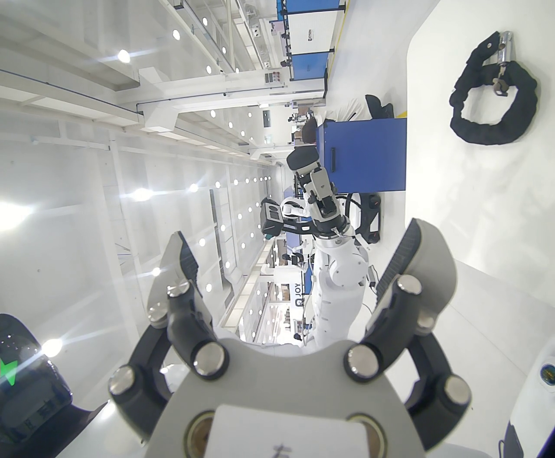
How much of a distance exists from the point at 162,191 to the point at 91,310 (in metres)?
3.101

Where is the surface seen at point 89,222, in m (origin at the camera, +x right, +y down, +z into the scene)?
(-3.927, 0.014, 4.067)

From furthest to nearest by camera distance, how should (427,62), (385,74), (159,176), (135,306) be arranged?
(159,176) → (135,306) → (385,74) → (427,62)

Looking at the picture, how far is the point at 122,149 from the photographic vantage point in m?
4.664

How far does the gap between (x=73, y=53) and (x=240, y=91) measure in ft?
10.830

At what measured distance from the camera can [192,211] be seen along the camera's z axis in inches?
248.61

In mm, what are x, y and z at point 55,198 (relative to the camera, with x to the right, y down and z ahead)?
(-4176, -429, 3555)

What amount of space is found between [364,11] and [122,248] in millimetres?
6123

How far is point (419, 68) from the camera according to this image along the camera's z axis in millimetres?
547

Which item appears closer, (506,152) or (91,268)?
(506,152)

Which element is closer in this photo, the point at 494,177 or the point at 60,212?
the point at 494,177

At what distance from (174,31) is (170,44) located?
0.360 meters

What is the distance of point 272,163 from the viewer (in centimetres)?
773.9

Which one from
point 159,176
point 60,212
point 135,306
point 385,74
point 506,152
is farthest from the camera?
point 159,176

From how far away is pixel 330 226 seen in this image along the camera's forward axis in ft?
1.237

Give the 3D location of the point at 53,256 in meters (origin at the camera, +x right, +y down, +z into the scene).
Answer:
(-4.085, 0.617, 3.443)

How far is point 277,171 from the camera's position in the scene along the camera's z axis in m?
8.132

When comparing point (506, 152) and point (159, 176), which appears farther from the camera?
point (159, 176)

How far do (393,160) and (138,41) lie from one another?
623.8 centimetres

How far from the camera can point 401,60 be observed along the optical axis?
1744 mm

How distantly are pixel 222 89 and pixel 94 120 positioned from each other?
2890 mm

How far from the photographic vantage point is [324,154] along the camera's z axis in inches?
46.87

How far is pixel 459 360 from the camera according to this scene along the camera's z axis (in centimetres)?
105.0
